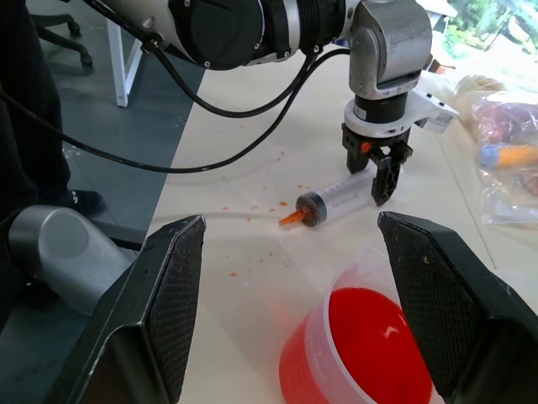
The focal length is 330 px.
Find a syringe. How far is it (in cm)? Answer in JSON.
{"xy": [331, 202], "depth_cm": 33.3}
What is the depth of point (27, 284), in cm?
38.7
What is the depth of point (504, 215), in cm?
43.2
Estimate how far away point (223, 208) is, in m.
0.332
